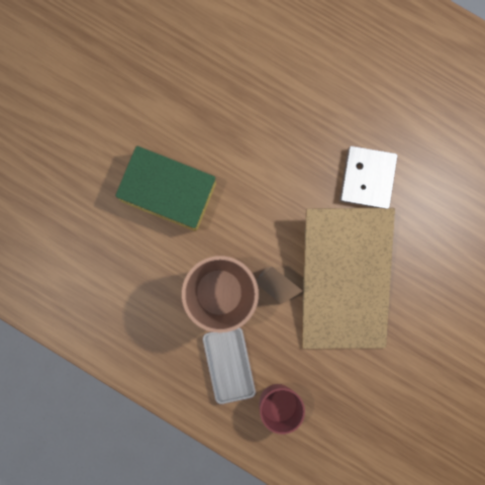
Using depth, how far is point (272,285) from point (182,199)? 0.14 meters
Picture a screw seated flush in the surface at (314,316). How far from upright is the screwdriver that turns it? 17°
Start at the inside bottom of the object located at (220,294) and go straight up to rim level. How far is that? 0.09 meters
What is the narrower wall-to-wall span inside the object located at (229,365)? 0.04 meters
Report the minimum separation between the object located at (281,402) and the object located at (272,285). 0.09 meters
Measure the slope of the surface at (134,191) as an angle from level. 0°
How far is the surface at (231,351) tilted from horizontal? 0°
